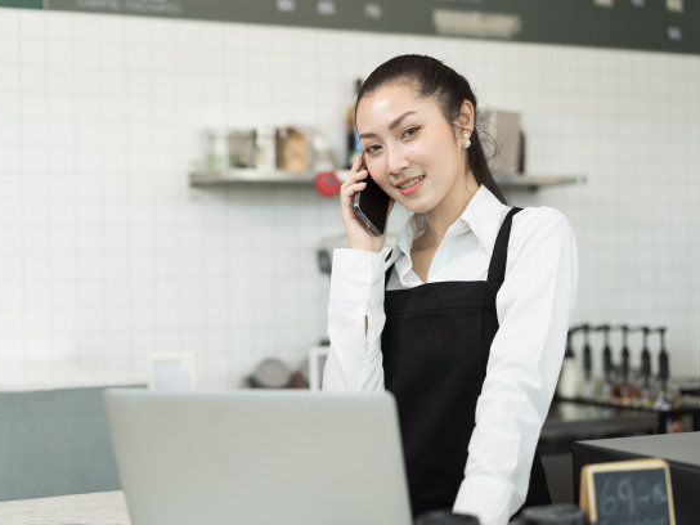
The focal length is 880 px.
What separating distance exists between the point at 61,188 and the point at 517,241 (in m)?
2.28

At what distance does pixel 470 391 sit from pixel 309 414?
2.19ft

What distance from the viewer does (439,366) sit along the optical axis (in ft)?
4.86

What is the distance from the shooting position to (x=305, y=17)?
11.7 feet

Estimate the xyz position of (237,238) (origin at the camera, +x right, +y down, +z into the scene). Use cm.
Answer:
(-44, -9, 346)

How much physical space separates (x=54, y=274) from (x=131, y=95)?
2.41 ft

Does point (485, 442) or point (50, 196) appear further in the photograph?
point (50, 196)

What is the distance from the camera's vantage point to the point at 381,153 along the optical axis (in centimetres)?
148

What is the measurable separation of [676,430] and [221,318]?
69.4 inches

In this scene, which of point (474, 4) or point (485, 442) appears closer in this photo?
point (485, 442)

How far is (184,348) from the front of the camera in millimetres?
3390

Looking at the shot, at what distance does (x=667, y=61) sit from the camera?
4.20m

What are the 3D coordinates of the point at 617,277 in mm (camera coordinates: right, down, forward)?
(1228, 68, 4069)

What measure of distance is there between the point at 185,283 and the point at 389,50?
130cm

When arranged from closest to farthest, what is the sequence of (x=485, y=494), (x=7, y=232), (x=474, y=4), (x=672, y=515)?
1. (x=672, y=515)
2. (x=485, y=494)
3. (x=7, y=232)
4. (x=474, y=4)

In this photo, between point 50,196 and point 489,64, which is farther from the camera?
point 489,64

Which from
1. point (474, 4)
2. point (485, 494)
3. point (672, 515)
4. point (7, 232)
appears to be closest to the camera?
point (672, 515)

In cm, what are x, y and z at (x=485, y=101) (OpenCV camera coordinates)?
(59, -71, 386)

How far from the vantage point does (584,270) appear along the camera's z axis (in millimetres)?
4004

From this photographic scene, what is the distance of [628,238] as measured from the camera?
4101 mm

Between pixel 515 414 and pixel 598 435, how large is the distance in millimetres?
2314

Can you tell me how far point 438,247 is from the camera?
159 centimetres

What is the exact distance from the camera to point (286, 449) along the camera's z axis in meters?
0.83
